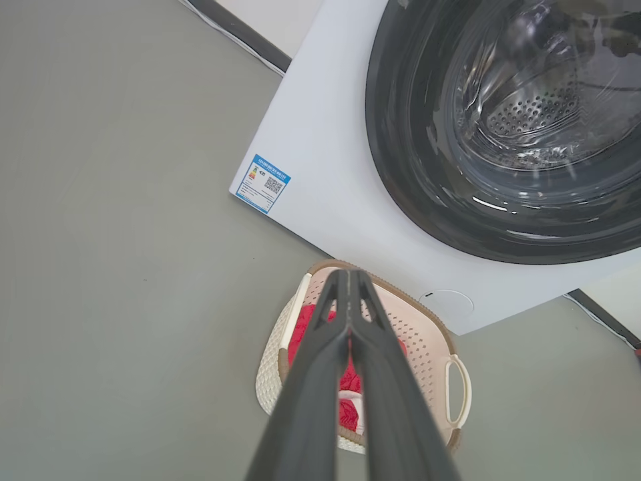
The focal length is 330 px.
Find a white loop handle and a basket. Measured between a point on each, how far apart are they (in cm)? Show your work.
White loop handle: pixel (453, 359), depth ≈ 52.4 cm
Basket: pixel (418, 326), depth ≈ 57.0 cm
Offset across the image ≈ 6.3 cm
Depth offset = 57.0 - 52.4 = 4.6 cm
Straight-line distance = √(offset across the image² + depth offset²) = √(6.3² + 4.6²) = 7.8 cm
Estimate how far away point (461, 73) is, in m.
0.404
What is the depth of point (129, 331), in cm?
42.7
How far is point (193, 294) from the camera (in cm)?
49.8
